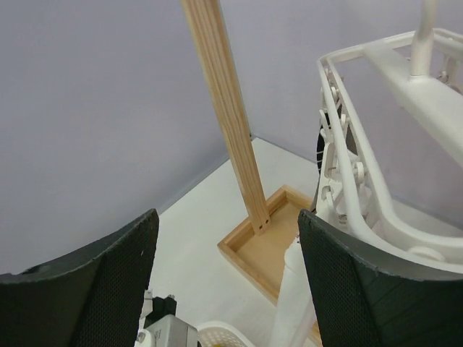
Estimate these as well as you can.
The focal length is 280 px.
Prompt: left or right for the white sock located at (293, 303)
Response: right

Prompt: Depth to the white sock located at (293, 303), please.
Response: ~22.1cm

